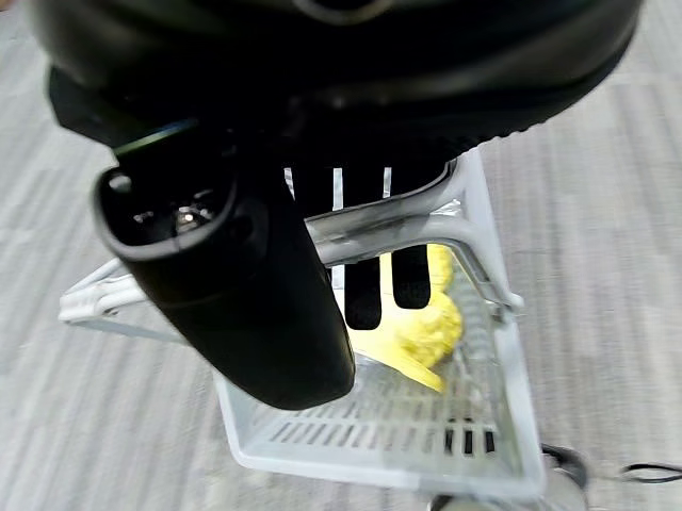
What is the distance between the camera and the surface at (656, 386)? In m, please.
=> 0.512
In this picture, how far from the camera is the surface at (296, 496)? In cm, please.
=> 56.5
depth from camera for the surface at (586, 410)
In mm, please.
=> 519
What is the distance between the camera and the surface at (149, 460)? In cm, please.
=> 65.1
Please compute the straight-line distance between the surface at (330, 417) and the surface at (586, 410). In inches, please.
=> 18.3
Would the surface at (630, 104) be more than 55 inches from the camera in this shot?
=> no
